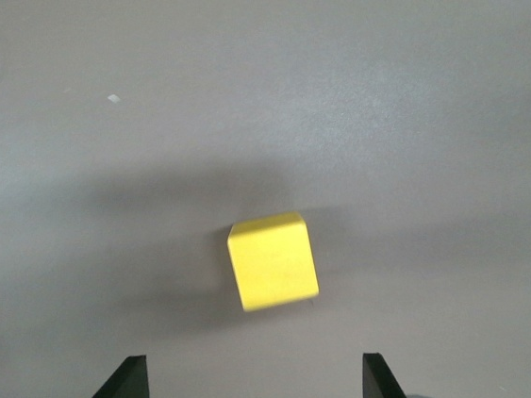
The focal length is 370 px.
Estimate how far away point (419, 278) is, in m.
0.29
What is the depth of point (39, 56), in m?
0.24
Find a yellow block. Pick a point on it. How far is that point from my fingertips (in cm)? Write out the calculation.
Where the fingertips would meet: pixel (255, 360), depth ~ 16.4 cm
Yellow block: pixel (273, 261), depth ~ 22.3 cm
Ahead = object depth - fingertip depth = 22.3 - 16.4 = 5.9 cm
Right of the fingertips ~ 0.7 cm
Down from the fingertips ~ -3.9 cm
Distance = sqrt(ahead**2 + right**2 + down**2) = sqrt(5.9**2 + 0.7**2 + (-3.9)**2) = 7.1 cm
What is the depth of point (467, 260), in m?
0.28
